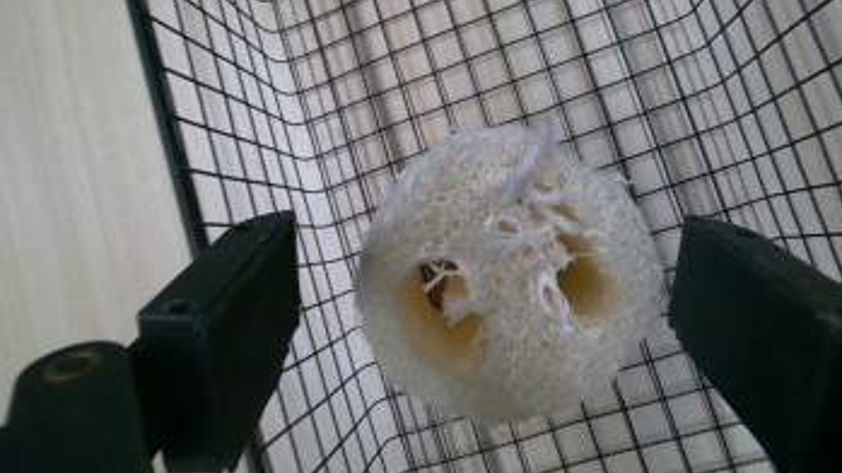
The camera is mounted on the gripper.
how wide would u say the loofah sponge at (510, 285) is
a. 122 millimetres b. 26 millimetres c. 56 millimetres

c

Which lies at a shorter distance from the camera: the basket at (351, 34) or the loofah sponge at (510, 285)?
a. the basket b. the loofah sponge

b

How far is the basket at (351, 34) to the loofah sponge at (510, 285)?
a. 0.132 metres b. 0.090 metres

a

